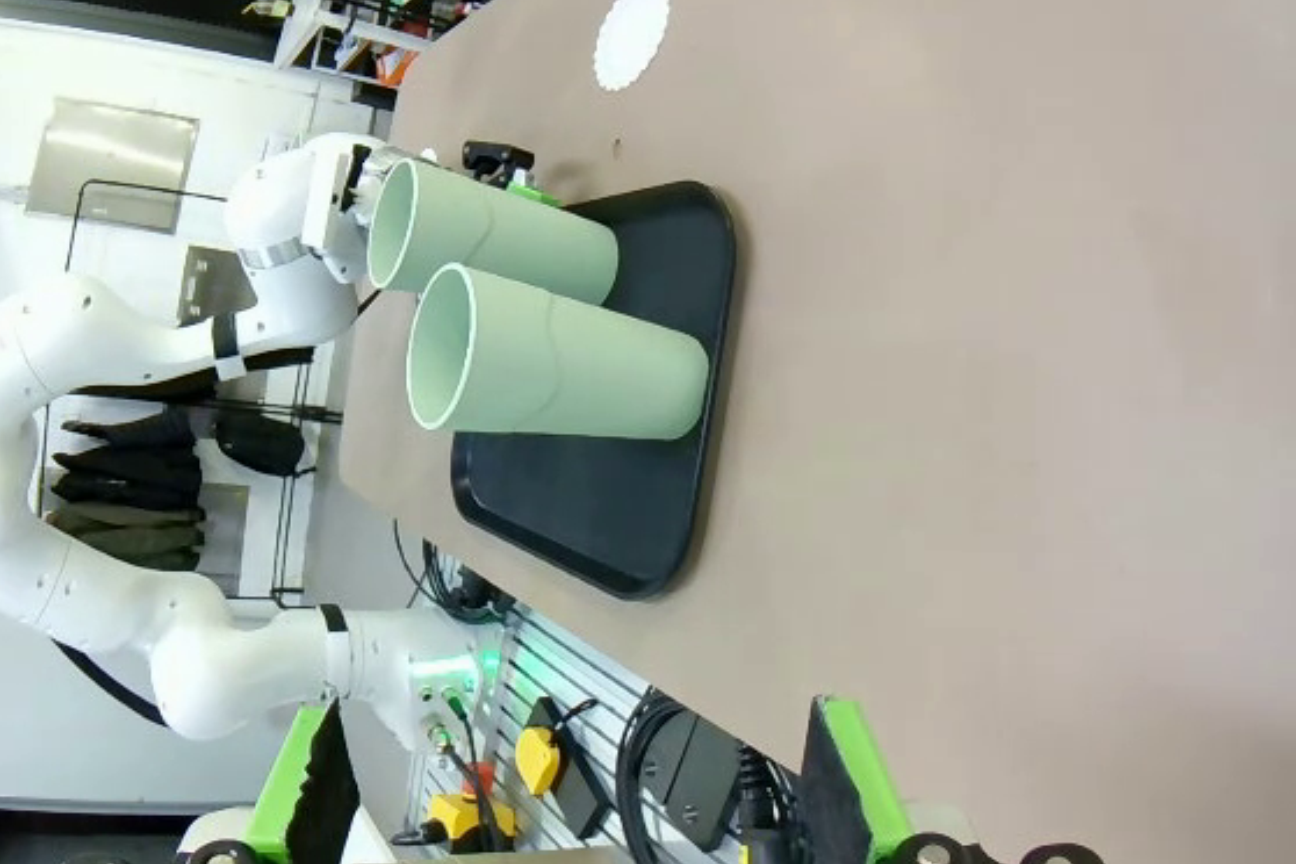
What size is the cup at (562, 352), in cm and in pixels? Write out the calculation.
True span ≈ 17.0 cm
Opposite edges: (410, 344), (707, 361)
Span in pixels = √((707 - 410)² + (361 - 344)²) = 297 px
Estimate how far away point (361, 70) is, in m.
3.379
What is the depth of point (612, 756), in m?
0.779
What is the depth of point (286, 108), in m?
3.919
